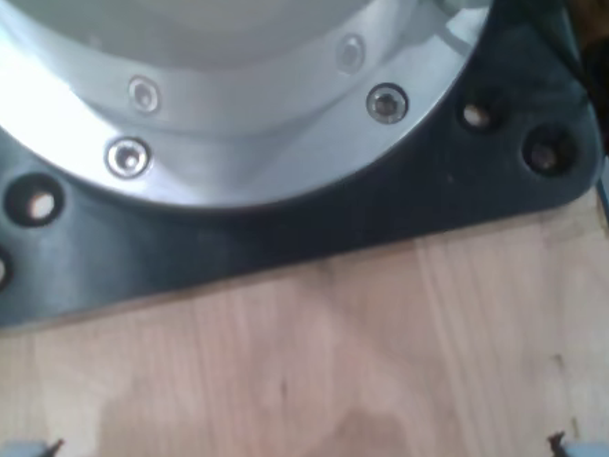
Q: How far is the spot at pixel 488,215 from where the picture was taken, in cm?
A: roughly 18.7 cm
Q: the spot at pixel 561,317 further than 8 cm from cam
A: yes
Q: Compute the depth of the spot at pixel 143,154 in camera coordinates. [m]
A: roughly 0.162 m
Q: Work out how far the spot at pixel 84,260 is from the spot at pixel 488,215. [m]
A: roughly 0.090 m
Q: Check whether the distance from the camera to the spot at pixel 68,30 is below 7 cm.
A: no
